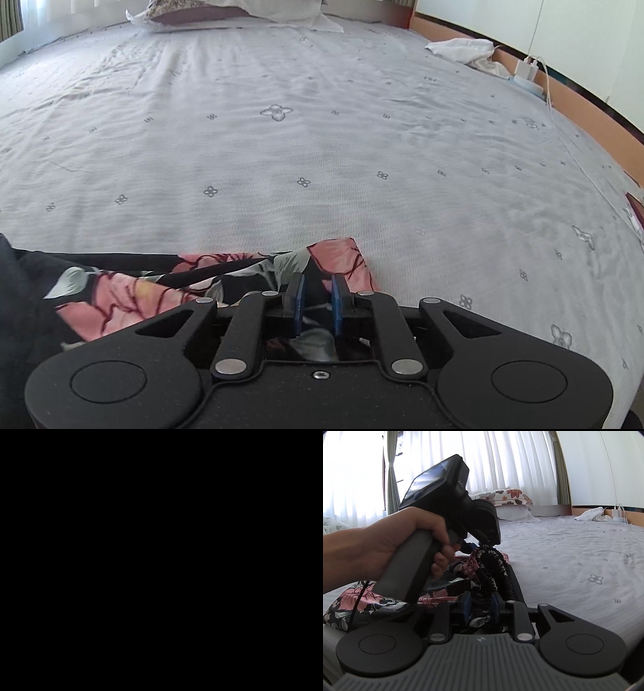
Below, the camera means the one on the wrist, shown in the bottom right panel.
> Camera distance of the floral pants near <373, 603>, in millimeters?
The camera is 168 millimeters from the floral pants near <373, 603>.
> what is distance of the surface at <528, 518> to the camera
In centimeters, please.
127.5 centimeters.
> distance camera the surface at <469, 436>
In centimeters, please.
Estimated at 143.7 centimeters.
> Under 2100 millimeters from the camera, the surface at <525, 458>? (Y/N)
Y
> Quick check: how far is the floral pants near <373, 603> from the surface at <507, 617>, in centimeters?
Looks like 19.3 centimeters.
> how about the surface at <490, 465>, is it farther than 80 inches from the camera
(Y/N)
N
